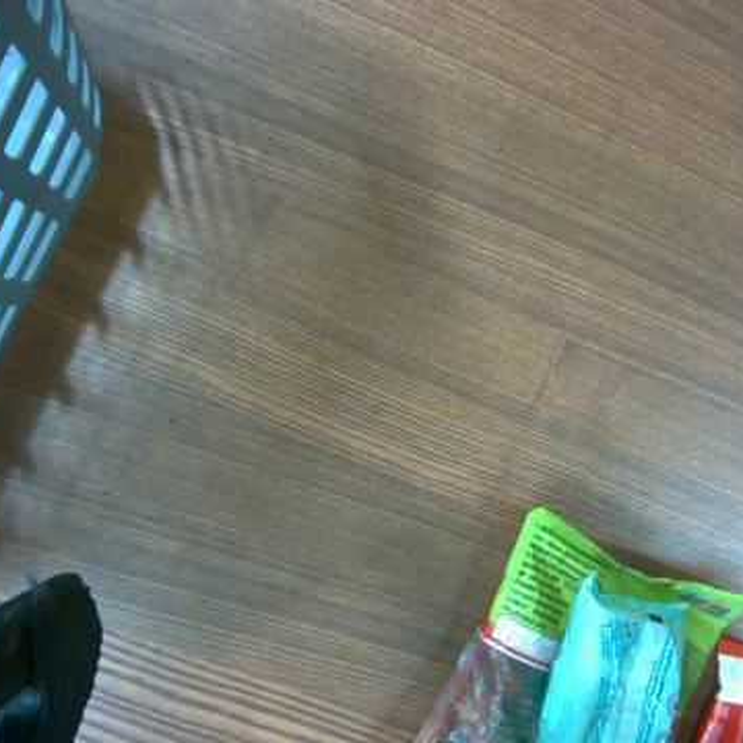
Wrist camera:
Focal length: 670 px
Which horizontal direction in the frame should the gripper slide to line up with the green packet? right
So if the arm pushes the gripper 10 cm forward, do the fingertips end up past the green packet or not? no
